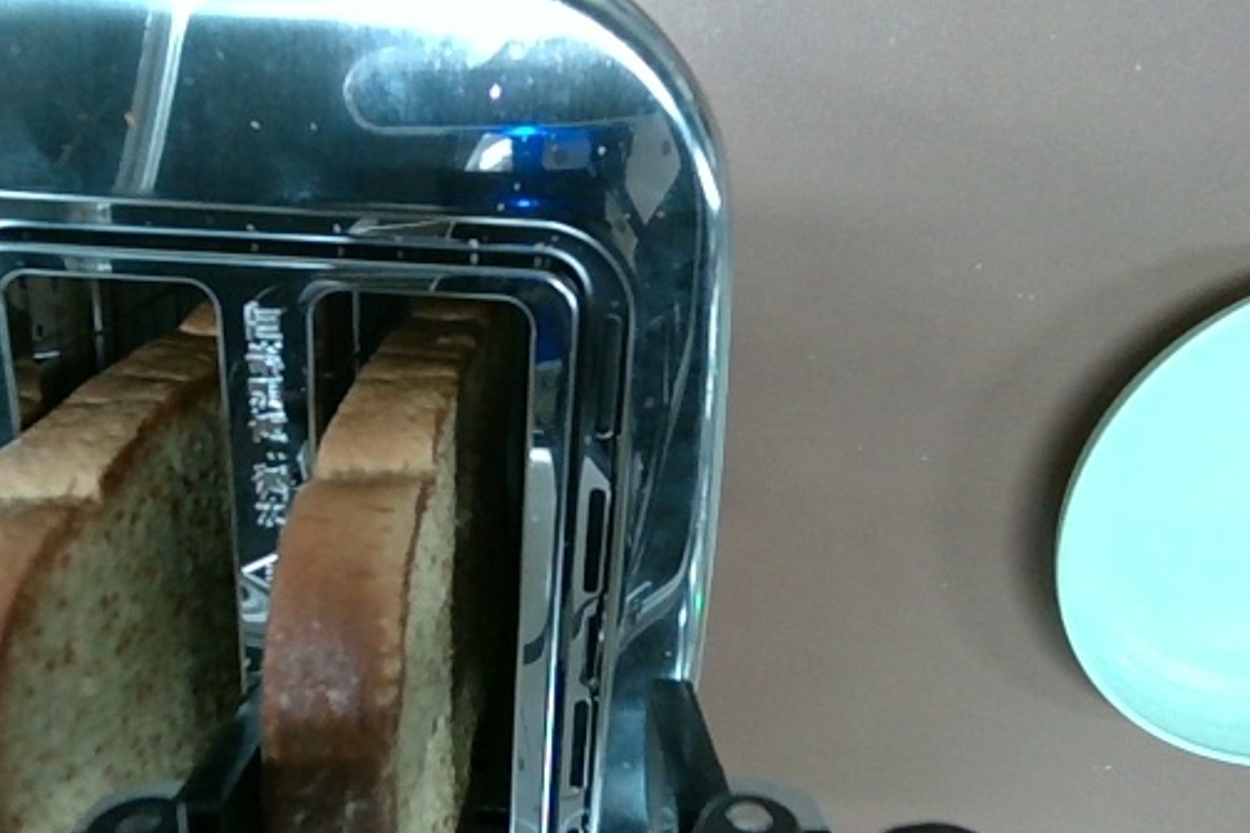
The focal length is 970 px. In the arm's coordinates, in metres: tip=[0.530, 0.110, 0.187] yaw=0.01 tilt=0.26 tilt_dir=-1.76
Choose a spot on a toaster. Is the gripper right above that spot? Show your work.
Toaster: pixel (301, 123)
Going straight down, the gripper lands at: (478, 677)
Gap right in the picture ≈ -0.022 m
Gap up in the picture ≈ 0.099 m
Picture right, in the arm's axes = (cos(yaw), sin(yaw)) = (cos(0.01), sin(0.01)) = (1.000, 0.010)
Picture up, in the arm's axes = (-sin(yaw), cos(yaw)) = (-0.010, 1.000)
Move = gap right × picture right + gap up × picture up = -0.022 × (1.000, 0.010) + 0.099 × (-0.010, 1.000) = (-0.023, 0.099) m
Goal = tip + move = (0.530, 0.110) + (-0.023, 0.099) = (0.507, 0.209) m
Distance to move = √((-0.023)² + 0.099²) = 0.102 m
Lined up (within 0.02 m)? 0.102 ≥ 0.02, so no
